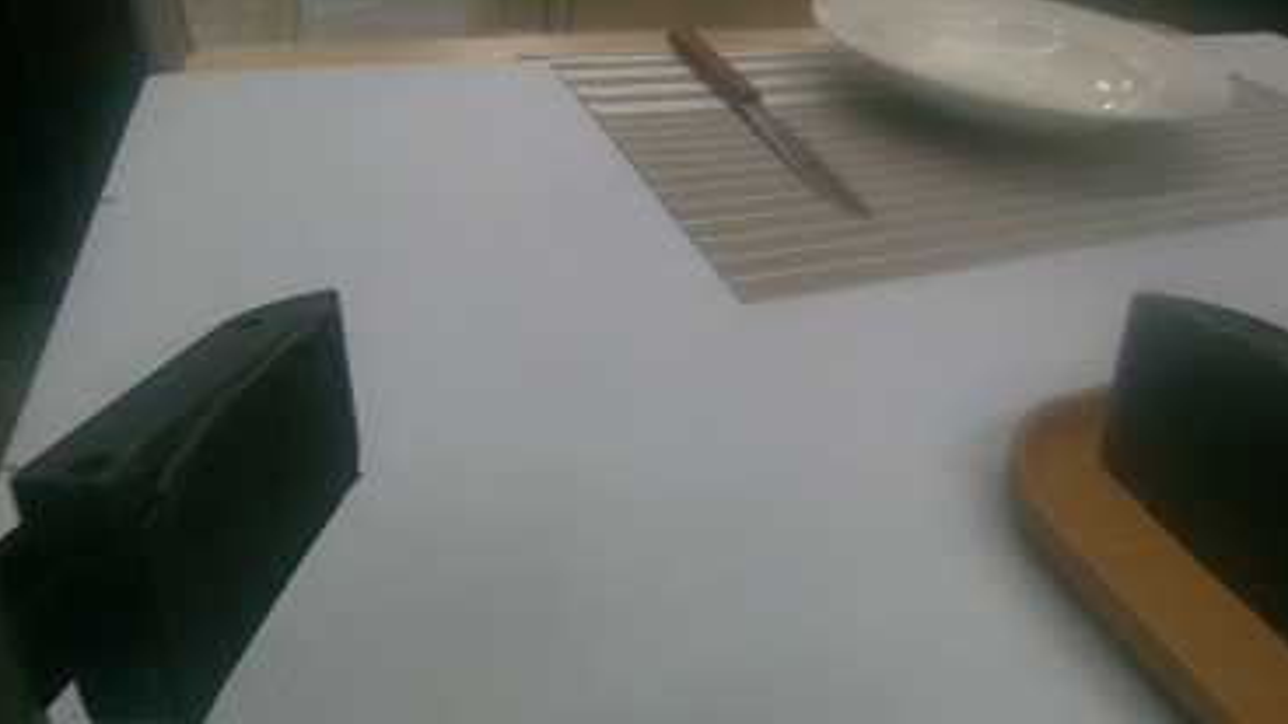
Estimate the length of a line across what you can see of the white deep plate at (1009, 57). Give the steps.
Physical size ≈ 19.7 cm
Opposite edges: (817, 19), (1225, 101)
Size in pixels = √((1225 − 817)² + (101 − 19)²) = 416 px
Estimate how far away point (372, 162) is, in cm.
29.9
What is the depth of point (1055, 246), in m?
0.300
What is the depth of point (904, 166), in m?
0.346
